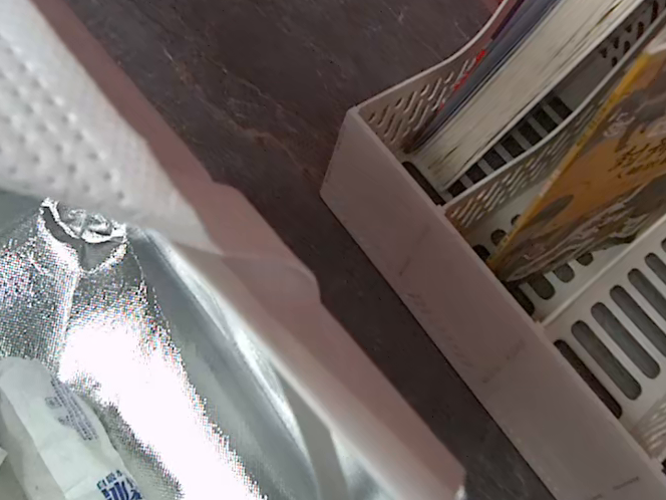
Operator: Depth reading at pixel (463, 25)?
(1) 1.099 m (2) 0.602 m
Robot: (2) 0.602 m
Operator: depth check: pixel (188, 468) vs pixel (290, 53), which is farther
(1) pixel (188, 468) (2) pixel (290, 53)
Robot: (2) pixel (290, 53)
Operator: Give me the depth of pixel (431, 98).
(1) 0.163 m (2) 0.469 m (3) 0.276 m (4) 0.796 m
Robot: (2) 0.469 m
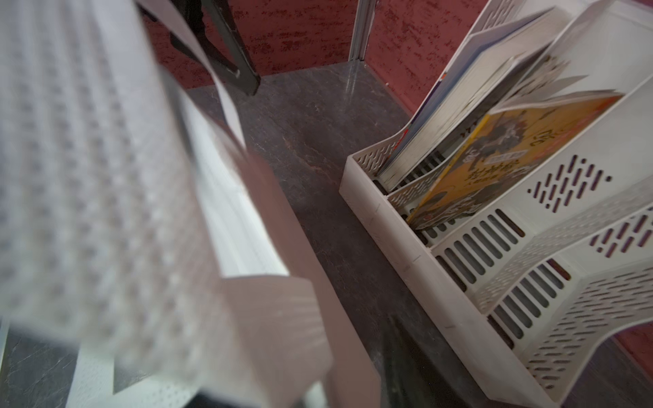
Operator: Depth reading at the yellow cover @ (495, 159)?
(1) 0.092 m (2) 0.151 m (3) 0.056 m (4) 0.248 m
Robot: (4) 0.248 m
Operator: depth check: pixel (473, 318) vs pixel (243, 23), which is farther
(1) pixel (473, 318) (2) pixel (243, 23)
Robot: (2) pixel (243, 23)
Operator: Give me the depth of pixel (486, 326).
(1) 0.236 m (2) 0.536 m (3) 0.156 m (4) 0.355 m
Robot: (1) 0.236 m
